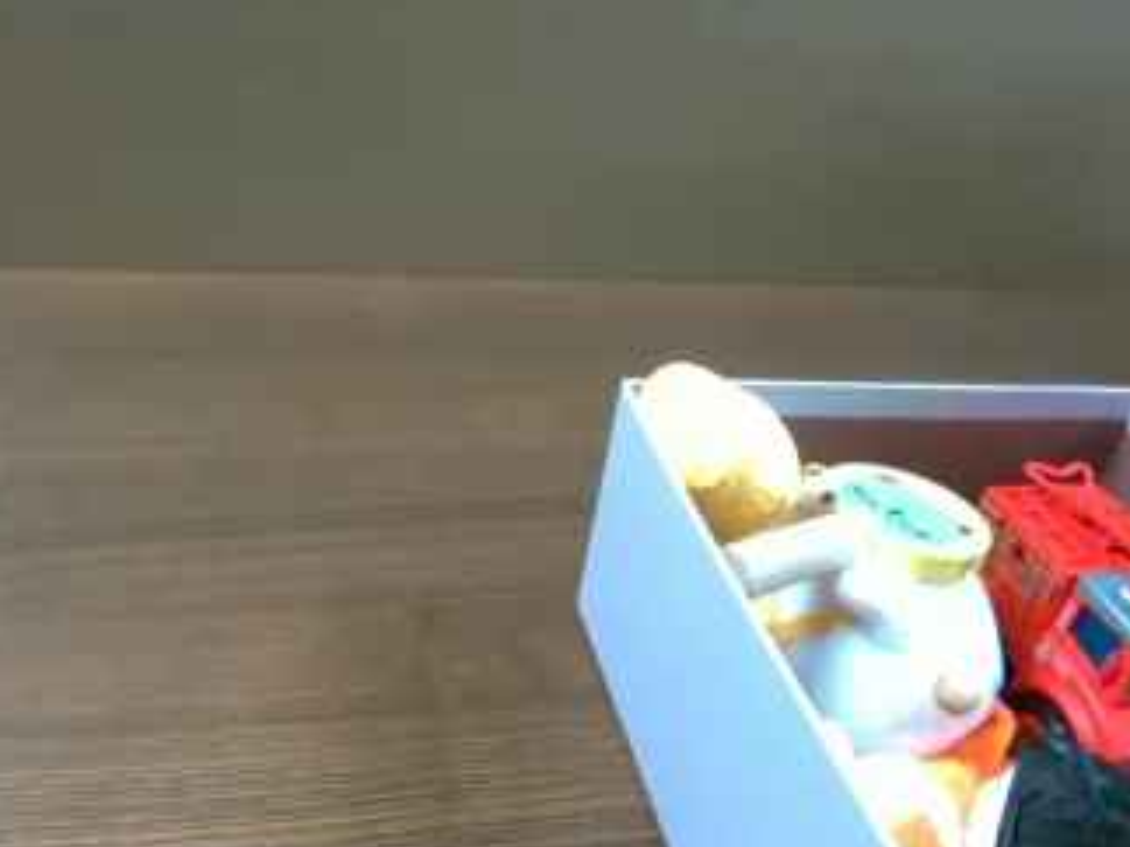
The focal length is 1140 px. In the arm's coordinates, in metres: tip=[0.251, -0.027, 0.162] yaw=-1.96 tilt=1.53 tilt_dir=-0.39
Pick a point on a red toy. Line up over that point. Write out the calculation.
Red toy: at (1128, 635)
Where the gripper would land: below the picture
Gap right in the picture ~ 0.194 m
Gap up in the picture ~ 0.173 m
Picture right, in the arm's axes = (cos(yaw), sin(yaw)) = (cos(-1.96), sin(-1.96)) = (-0.379, -0.925)
Picture up, in the arm's axes = (-sin(yaw), cos(yaw)) = (0.925, -0.379)
Move = gap right * picture right + gap up * picture up = 0.194 * (-0.379, -0.925) + 0.173 * (0.925, -0.379) = (0.086, -0.245) m
Goal = tip + move = (0.251, -0.027) + (0.086, -0.245) = (0.337, -0.272) m
Length of the move = sqrt(0.086**2 + (-0.245)**2) = 0.260 m
Lined up already (within 0.02 m)? 0.260 >= 0.02, so no
